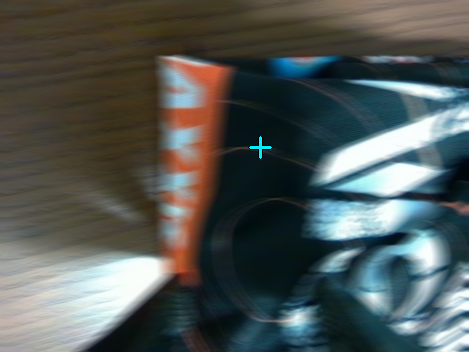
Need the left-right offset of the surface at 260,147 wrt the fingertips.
Right by 0.3 cm
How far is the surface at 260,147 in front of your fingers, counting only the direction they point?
0.6 cm
